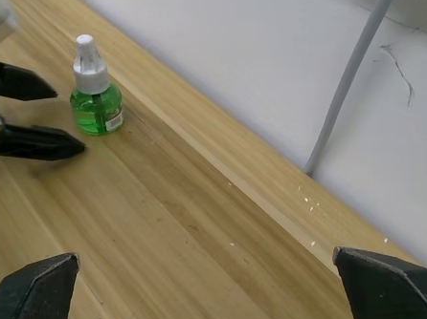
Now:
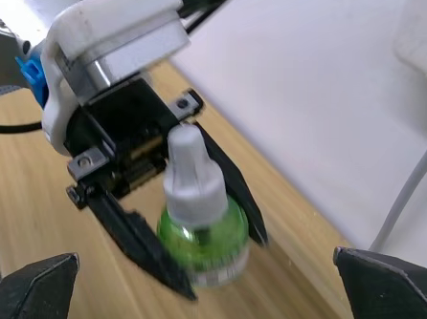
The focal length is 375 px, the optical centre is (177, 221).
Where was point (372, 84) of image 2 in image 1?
out of view
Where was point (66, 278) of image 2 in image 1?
on the gripper
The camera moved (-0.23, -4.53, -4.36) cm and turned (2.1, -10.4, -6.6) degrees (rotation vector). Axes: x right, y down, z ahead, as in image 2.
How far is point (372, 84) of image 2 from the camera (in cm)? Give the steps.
Match in image 1: out of view, so can't triangulate
Estimated depth ≈ 25.9 cm
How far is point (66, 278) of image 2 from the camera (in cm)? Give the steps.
Match in image 1: it moves with the camera, so can't triangulate
Estimated depth ≈ 9.4 cm
